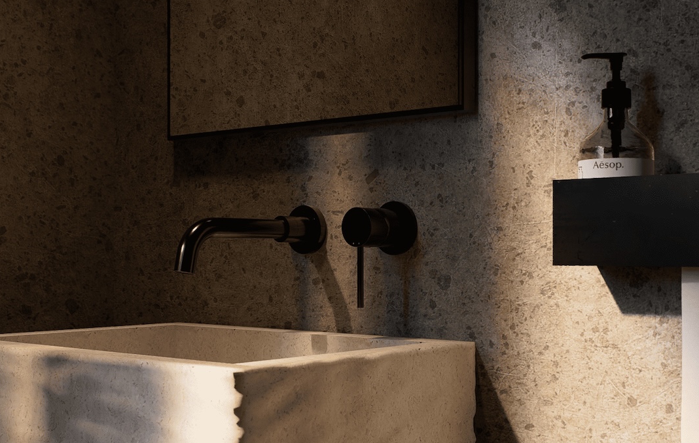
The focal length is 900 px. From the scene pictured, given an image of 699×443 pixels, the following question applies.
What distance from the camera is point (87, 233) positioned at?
5.47 feet

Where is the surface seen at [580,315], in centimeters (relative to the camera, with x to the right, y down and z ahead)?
(28, 11, 107)

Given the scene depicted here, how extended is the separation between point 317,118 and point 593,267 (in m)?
0.49

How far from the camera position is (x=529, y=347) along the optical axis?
1117 millimetres

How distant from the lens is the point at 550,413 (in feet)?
3.59

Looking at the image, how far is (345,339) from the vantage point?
1269mm

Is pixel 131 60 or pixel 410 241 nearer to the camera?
pixel 410 241

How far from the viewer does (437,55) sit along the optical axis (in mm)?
1192

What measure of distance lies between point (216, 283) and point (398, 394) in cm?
56

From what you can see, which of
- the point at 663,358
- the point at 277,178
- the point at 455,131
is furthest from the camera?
the point at 277,178

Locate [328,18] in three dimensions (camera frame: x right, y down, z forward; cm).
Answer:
(-3, -30, 132)

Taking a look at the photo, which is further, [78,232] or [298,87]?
[78,232]

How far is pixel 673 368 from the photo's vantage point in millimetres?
988

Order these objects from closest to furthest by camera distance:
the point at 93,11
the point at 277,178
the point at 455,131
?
1. the point at 455,131
2. the point at 277,178
3. the point at 93,11

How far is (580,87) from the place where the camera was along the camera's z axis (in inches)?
42.5

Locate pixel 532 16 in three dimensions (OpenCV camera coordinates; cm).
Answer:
(23, -26, 113)

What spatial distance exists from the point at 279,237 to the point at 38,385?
387 millimetres

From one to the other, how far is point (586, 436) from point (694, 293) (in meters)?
0.24

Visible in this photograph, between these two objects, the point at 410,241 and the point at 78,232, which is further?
the point at 78,232

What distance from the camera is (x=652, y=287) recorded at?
1.01m

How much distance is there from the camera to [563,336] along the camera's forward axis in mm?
1086

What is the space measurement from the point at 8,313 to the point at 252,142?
0.51 m

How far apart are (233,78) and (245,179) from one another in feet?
0.54
